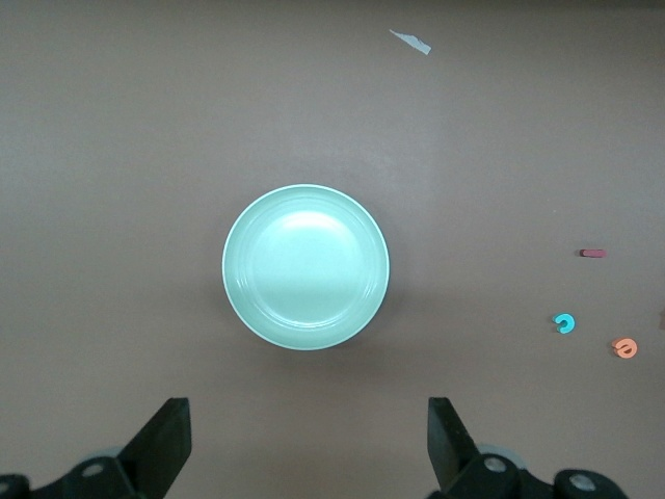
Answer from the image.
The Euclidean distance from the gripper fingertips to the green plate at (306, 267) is 34 centimeters.
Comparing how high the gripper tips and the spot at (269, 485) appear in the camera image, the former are higher.
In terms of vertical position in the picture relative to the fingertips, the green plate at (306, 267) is further up.
